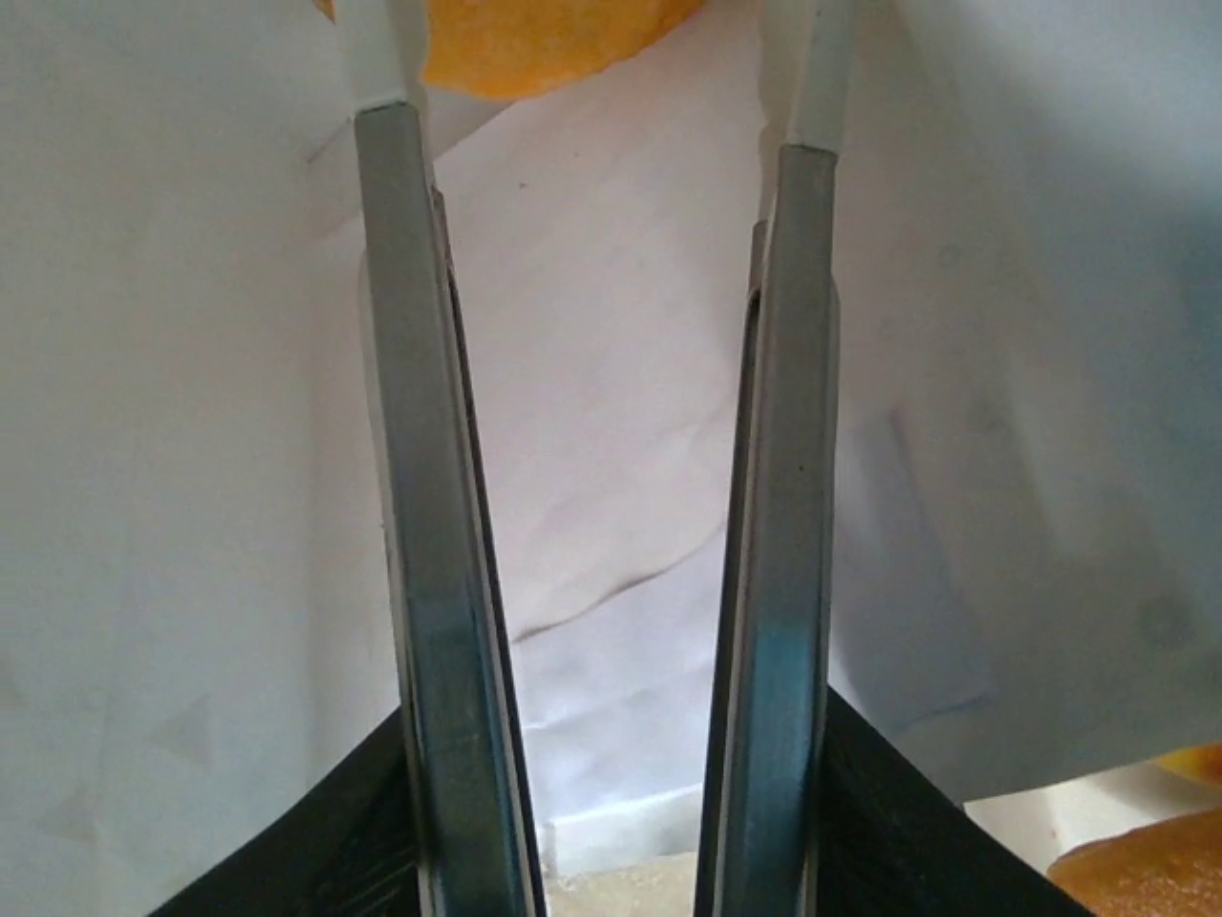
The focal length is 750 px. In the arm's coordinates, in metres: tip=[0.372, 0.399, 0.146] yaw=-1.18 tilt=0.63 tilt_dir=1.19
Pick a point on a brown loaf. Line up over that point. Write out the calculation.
Brown loaf: at (1159, 870)
Where the gripper would land: (622, 709)
Error right in the picture ~ 0.067 m
Error up in the picture ~ -0.043 m
Picture right, in the arm's axes = (cos(yaw), sin(yaw)) = (cos(-1.18), sin(-1.18)) = (0.381, -0.925)
Picture up, in the arm's axes = (-sin(yaw), cos(yaw)) = (0.925, 0.381)
Move = error right * picture right + error up * picture up = 0.067 * (0.381, -0.925) + (-0.043) * (0.925, 0.381) = (-0.014, -0.078) m
Goal = tip + move = (0.372, 0.399) + (-0.014, -0.078) = (0.358, 0.321) m
Length of the move = sqrt((-0.014)**2 + (-0.078)**2) = 0.079 m
Lined up already (within 0.02 m)? 0.079 >= 0.02, so no
